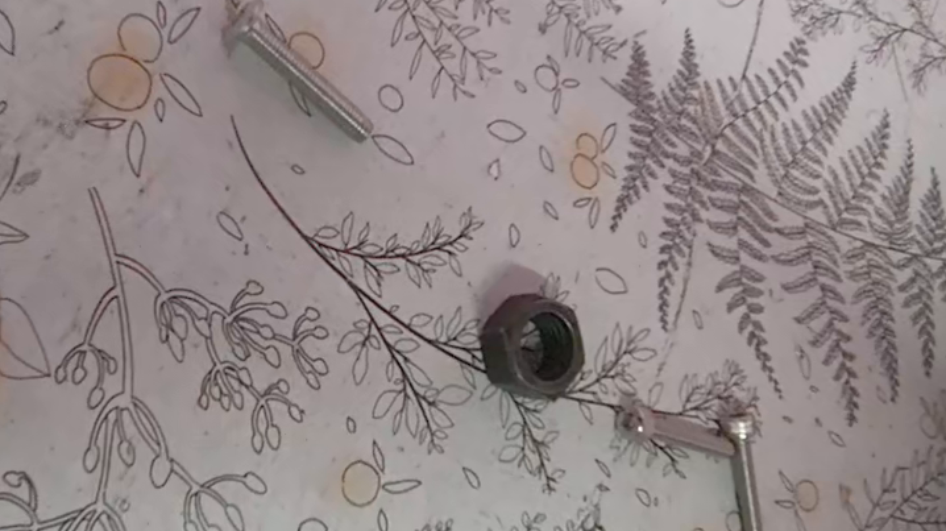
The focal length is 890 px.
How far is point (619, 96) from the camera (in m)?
0.232
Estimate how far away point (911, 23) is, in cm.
28.3
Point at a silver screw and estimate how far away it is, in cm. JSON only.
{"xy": [254, 32], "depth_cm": 19.0}
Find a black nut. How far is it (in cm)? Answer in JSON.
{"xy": [527, 339], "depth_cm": 20.8}
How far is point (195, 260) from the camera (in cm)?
18.3
